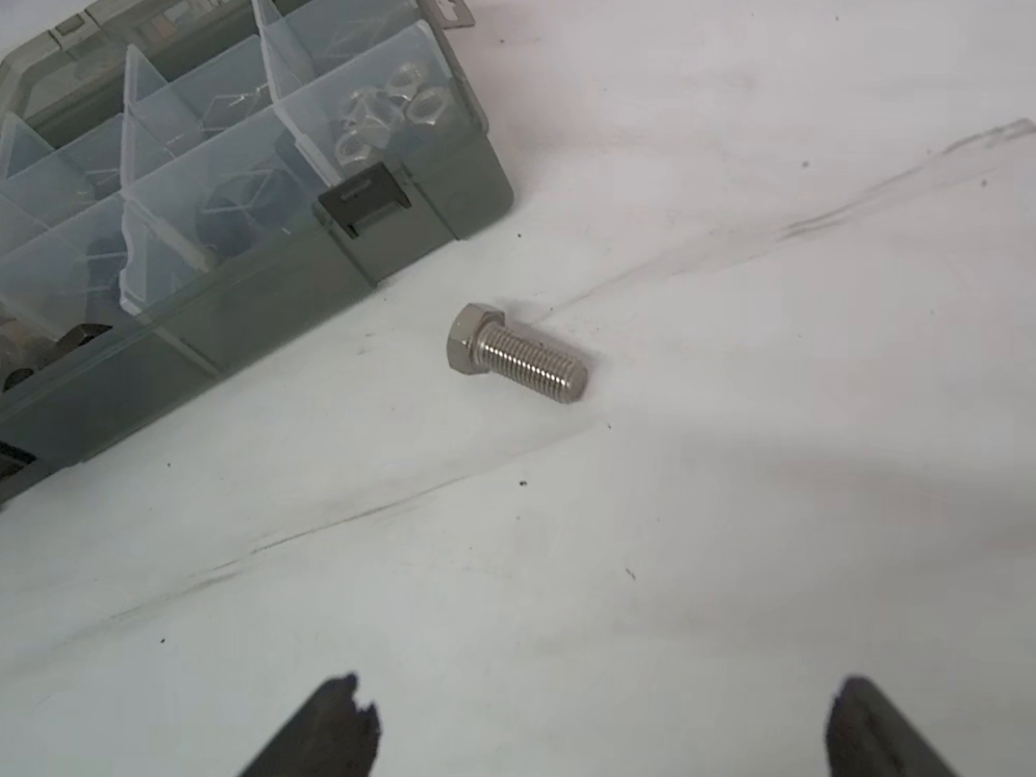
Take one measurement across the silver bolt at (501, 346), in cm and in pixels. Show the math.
Actual span ≈ 5.1 cm
Edge pixels: (450, 332), (587, 372)
Span in the image = √((587 − 450)² + (372 − 332)²) = 143 px
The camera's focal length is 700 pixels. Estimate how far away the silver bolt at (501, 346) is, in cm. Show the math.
Depth = focal length × actual span ÷ span in the image = 700 × 5.1 ÷ 143 = 25.0 cm
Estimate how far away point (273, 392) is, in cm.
29.3
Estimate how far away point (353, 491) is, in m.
0.257
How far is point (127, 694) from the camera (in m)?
0.242
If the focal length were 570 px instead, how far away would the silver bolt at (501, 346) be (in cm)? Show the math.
Depth = focal length × actual span ÷ span in the image = 570 × 5.1 ÷ 143 = 20.3 cm
